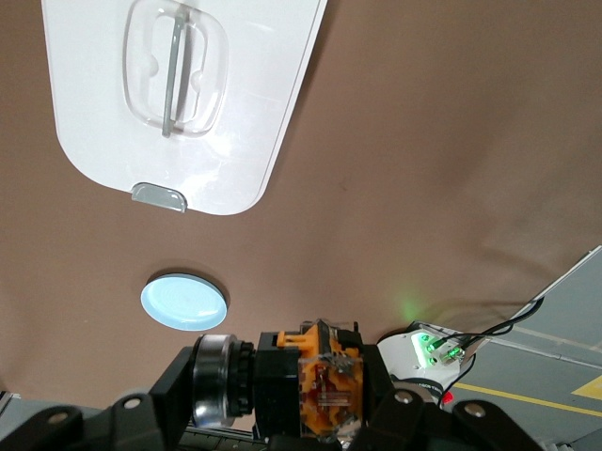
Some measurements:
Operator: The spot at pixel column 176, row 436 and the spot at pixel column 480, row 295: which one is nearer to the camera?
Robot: The spot at pixel column 176, row 436.
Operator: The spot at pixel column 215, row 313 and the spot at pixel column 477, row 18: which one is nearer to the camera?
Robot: The spot at pixel column 477, row 18.
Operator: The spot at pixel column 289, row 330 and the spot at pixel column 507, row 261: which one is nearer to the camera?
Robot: The spot at pixel column 507, row 261.
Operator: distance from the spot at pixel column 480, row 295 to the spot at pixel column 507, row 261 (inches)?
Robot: 4.3 inches.
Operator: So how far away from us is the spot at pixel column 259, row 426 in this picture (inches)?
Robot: 5.2 inches.
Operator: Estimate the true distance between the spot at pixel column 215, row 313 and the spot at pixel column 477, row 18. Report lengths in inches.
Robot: 28.4 inches.
